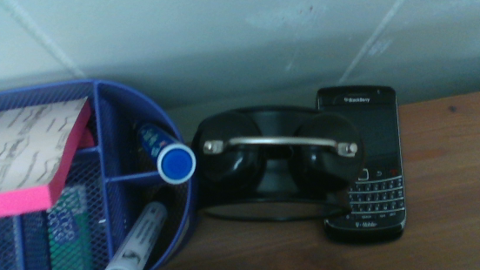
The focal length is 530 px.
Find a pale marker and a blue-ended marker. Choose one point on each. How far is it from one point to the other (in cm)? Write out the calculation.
Pale marker: pixel (135, 256), depth ~ 25.4 cm
Blue-ended marker: pixel (176, 164), depth ~ 24.4 cm
Gap across the image ~ 5.0 cm
Depth gap = 25.4 - 24.4 = 1.0 cm
Total distance = sqrt(gap across the image**2 + depth gap**2) = sqrt(5.0**2 + 1.0**2) = 5.1 cm
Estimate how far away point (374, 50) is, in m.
0.355
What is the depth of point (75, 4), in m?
0.220
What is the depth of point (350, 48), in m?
0.339
